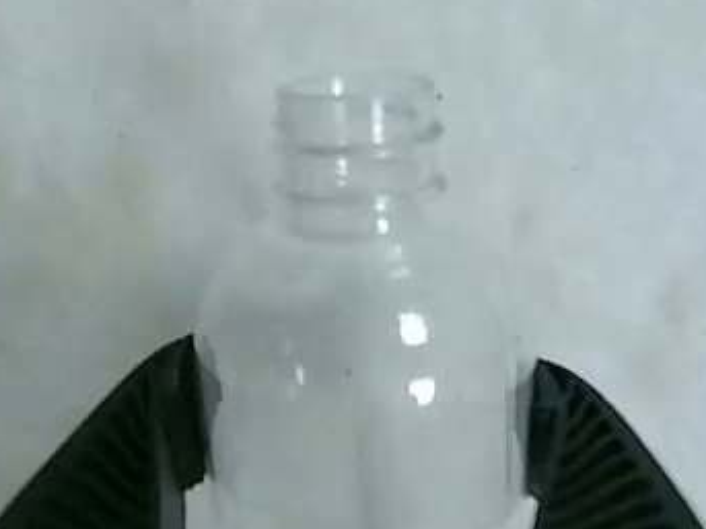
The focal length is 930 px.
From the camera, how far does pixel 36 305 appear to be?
15.9 cm

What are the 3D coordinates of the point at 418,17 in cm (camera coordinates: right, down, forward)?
(1.2, -4.3, 16.3)

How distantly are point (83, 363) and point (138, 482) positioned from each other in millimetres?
56

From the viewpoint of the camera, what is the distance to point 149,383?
5.01 inches

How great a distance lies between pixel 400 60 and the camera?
162mm

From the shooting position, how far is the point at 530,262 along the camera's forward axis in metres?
0.164

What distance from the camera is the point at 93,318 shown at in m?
0.159

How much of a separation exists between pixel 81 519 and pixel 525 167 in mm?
98

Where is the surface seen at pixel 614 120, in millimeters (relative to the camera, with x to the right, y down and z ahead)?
(47, -26, 165)

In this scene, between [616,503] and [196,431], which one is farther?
[196,431]

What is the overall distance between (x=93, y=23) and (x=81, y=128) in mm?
18

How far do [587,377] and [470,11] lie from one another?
0.068 m

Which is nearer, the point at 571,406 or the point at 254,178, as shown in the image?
the point at 571,406

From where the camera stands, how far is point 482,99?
0.163m

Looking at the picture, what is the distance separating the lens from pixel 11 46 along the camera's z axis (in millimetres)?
159

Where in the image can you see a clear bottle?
(359, 309)

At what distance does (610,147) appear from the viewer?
16.5 cm
